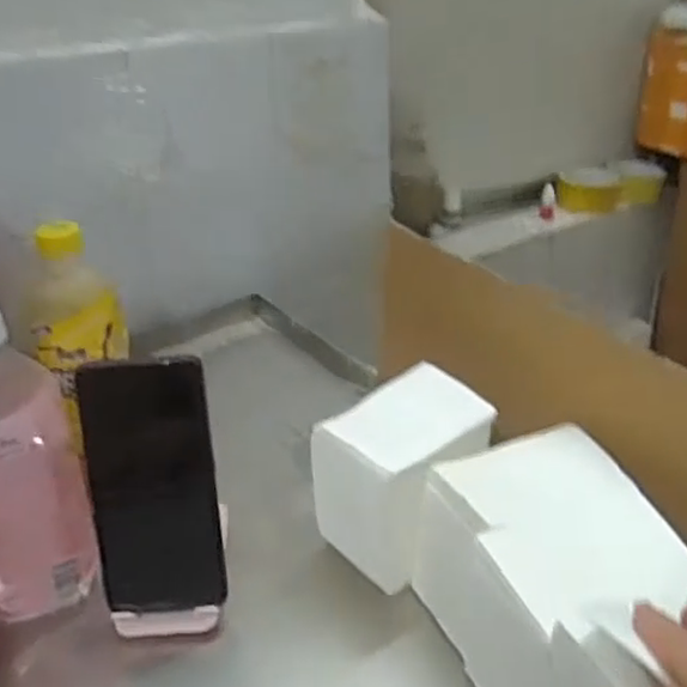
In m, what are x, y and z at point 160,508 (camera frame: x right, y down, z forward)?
(-0.111, 0.100, 0.485)

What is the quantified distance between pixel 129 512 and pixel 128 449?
41 mm

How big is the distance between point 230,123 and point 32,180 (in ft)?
0.664

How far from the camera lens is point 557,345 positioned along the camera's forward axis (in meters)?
0.506

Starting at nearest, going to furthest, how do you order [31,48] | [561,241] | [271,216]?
[31,48], [271,216], [561,241]

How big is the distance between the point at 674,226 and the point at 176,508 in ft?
3.323

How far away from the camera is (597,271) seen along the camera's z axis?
1.230 metres

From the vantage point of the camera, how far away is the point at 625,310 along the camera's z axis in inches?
51.36

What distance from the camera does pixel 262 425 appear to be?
65.7 centimetres

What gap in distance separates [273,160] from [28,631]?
1.623 ft

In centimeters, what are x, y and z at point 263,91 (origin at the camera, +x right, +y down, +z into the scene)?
(-8.0, -25.3, 77.9)

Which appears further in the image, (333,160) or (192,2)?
(333,160)

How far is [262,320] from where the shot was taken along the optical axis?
83.6 cm

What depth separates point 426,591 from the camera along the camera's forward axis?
0.513m

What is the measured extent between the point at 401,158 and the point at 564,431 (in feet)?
2.011

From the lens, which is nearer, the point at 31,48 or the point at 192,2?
the point at 31,48

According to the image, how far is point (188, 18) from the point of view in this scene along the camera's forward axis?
2.325ft

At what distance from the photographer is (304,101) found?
80.6 cm

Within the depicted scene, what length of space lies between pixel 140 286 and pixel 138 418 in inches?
12.46

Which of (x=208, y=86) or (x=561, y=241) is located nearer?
(x=208, y=86)

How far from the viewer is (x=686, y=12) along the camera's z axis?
107.8 cm

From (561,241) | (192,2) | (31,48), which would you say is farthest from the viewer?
(561,241)

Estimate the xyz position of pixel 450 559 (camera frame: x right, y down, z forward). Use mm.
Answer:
(64, 128, 482)
